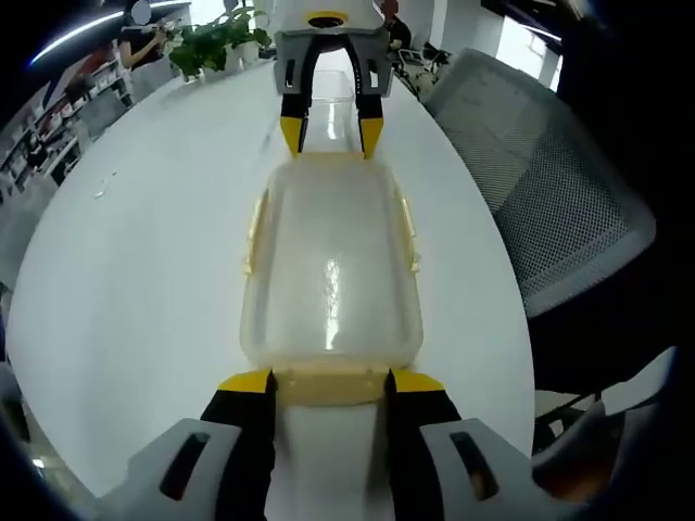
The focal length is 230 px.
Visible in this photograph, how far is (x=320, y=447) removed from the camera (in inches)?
4.29

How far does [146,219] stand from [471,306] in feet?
1.137

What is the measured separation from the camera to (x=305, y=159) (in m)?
0.203

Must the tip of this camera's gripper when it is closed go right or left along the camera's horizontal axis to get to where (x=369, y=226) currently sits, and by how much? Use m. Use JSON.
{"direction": "right", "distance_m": 0.024}

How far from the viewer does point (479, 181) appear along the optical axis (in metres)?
0.268

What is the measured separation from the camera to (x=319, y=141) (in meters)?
0.259

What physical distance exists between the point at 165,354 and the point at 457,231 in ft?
0.897

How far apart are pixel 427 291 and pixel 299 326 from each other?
97mm

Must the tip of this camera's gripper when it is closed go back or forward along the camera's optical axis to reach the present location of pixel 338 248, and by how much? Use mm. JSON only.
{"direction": "forward", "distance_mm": 32}

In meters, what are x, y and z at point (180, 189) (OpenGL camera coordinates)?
(-0.191, 0.089, -0.218)

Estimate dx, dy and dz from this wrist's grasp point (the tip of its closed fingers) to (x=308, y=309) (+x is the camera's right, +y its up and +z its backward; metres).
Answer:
(-0.016, 0.022, -0.013)

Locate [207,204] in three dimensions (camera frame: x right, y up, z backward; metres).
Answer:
(-0.136, 0.060, -0.204)

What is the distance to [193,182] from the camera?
22.2 centimetres

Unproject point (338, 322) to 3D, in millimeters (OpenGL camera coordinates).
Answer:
(-1, -36, -134)

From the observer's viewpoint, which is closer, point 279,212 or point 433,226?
point 279,212

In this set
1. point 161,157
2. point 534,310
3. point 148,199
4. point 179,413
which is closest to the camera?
point 179,413

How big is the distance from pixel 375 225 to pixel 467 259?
90mm

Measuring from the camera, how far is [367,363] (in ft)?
0.391

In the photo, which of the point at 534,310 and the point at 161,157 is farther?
the point at 161,157

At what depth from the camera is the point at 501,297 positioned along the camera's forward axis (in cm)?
16.2

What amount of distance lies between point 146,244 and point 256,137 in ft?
0.653

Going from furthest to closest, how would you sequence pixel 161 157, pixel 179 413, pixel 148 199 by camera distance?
pixel 161 157 > pixel 148 199 > pixel 179 413

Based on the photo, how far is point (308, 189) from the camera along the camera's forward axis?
18.3cm

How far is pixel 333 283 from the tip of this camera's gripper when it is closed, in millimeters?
43

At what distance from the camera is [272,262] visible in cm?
15.2

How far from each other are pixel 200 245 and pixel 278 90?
0.155 meters

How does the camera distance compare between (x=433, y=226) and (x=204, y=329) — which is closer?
(x=204, y=329)
